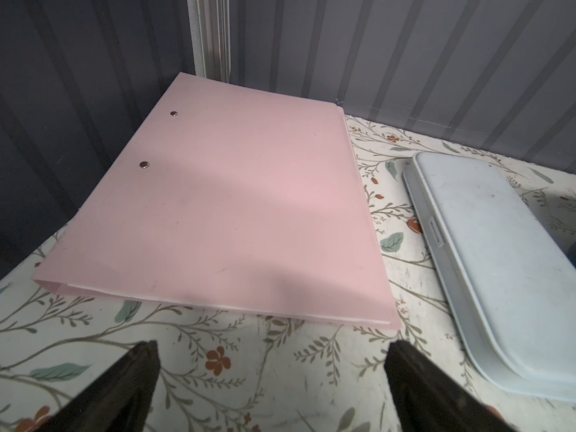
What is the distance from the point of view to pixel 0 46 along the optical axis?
151mm

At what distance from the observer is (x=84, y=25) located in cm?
19.9

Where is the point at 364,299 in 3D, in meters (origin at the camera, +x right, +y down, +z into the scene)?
(0.054, 0.056, 0.179)

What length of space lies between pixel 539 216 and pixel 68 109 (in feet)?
1.563

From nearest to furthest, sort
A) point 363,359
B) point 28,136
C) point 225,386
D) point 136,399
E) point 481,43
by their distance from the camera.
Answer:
1. point 136,399
2. point 225,386
3. point 363,359
4. point 28,136
5. point 481,43

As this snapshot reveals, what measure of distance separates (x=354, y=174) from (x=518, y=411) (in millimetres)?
199

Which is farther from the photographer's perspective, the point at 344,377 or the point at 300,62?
the point at 300,62

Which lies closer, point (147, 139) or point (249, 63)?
point (147, 139)

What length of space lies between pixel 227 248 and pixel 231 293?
1.30 inches

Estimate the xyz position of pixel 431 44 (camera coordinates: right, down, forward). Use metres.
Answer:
(0.180, -0.204, 0.322)

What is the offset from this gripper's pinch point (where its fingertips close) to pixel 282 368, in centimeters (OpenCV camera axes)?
(0.4, 3.6, 5.1)

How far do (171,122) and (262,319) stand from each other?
0.715 feet

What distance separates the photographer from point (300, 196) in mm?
231

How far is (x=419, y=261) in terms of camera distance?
214 millimetres

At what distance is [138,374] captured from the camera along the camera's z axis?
0.079 metres

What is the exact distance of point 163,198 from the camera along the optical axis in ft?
0.637

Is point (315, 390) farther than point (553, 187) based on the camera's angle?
No

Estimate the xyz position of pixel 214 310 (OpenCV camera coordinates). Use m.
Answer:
(-0.051, 0.060, 0.161)

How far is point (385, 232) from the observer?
22.9 cm

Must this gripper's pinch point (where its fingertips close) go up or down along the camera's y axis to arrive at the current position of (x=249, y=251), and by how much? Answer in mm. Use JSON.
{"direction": "up", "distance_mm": 25}

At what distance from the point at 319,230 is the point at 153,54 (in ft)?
0.931

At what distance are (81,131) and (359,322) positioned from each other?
29.3 cm

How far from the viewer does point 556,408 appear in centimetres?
15.9

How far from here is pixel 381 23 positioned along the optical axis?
32.0 cm

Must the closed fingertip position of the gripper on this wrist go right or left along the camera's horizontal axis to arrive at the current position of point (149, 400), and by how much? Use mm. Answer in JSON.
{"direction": "left", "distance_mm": 44}

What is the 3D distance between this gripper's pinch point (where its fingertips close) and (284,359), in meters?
0.064

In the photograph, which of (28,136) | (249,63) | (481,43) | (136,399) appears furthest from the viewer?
(249,63)
